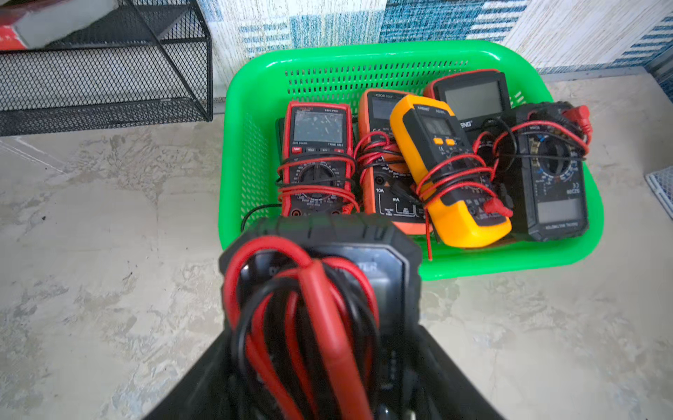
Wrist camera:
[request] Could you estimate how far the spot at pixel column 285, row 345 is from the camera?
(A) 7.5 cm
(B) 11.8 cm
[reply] A
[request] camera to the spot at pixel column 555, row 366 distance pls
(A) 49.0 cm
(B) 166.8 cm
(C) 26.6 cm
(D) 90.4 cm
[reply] C
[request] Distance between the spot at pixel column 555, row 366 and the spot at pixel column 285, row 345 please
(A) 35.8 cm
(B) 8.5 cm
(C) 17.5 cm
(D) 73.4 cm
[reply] A
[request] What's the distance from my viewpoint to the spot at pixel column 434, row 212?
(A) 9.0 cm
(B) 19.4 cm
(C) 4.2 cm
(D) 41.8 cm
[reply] B
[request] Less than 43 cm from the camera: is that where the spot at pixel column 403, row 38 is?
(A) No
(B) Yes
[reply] B
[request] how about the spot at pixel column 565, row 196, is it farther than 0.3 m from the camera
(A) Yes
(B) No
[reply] B
